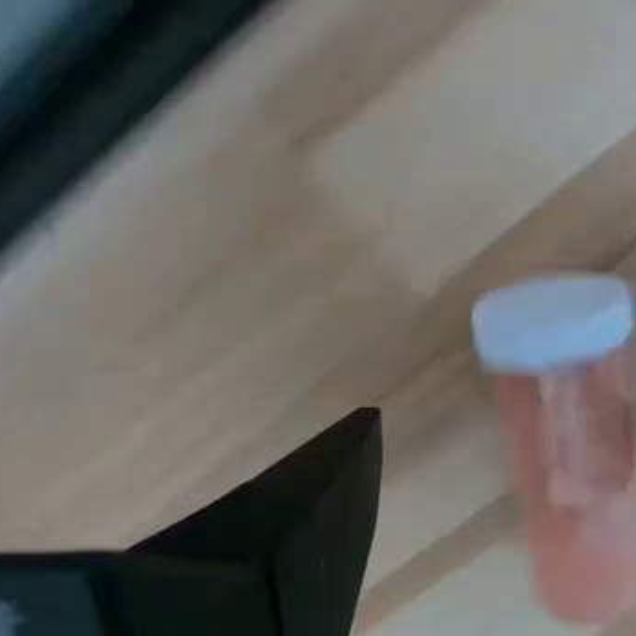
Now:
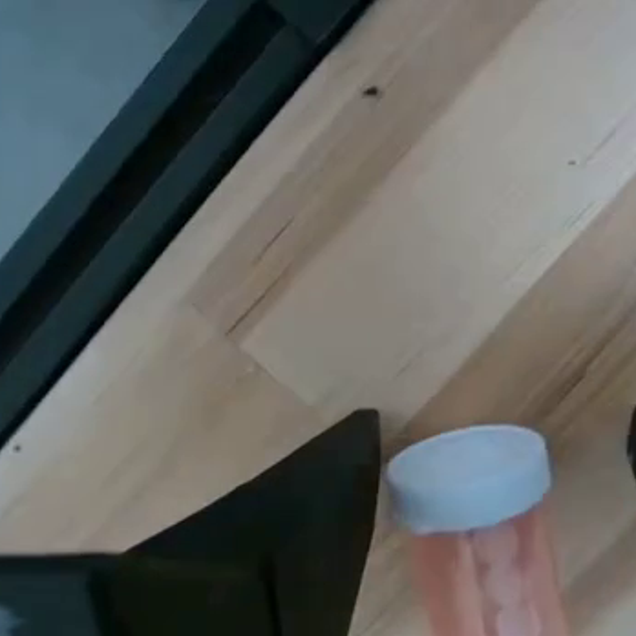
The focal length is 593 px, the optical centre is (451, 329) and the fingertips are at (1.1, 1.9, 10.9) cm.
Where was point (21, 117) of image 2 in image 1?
out of view
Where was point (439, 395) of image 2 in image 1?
[506, 236]
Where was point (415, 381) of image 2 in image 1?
[487, 220]
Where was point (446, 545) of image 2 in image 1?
[528, 383]
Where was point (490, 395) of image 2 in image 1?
[564, 235]
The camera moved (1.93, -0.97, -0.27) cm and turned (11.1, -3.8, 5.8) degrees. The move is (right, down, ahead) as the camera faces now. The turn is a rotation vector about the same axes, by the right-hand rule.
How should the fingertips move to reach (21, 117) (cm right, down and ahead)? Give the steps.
Same point in image 1: out of view, so can't triangulate
Estimated depth ≈ 10.3 cm
Right of the camera = (x − centre x) × depth ÷ focal length = (21 − 451) × 10.3 ÷ 593 = -7.5 cm
Down from the camera = (y − centre y) × depth ÷ focal length = (117 − 329) × 10.3 ÷ 593 = -3.7 cm
Offset = (right, down, depth) − fingertips = (-7.5, -3.7, 10.3) − (1.1, 1.9, 10.9) = (-8.6, -5.6, -0.6) cm
Between the fingers? no
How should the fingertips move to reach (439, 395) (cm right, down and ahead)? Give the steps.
Same point in image 1: (506, 236)
Lens distortion: small
Corrected for the turn = (506, 236) rotated by (-11.1, 3.8, -5.8) degrees = (541, 344)
Parallax in x = 541 − 439 = 102 px
Pixels from centre = 541 − 451 = 90 px
Depth = (focal length × move right − pixels from centre × move ahead) ÷ parallax = (593 × 1.93 − 90 × (-0.27)) ÷ 102 = (1144.49 − (-24.3)) ÷ 102 = 1168.79 ÷ 102 = 11.5 cm
Right of the camera = (x − centre x) × depth ÷ focal length = (439 − 451) × 11.5 ÷ 593 = -0.2 cm
Down from the camera = (y − centre y) × depth ÷ focal length = (395 − 329) × 11.5 ÷ 593 = 1.3 cm
Offset = (right, down, depth) − fingertips = (-0.2, 1.3, 11.5) − (1.1, 1.9, 10.9) = (-1.3, -0.6, 0.6) cm
Between the fingers? maybe
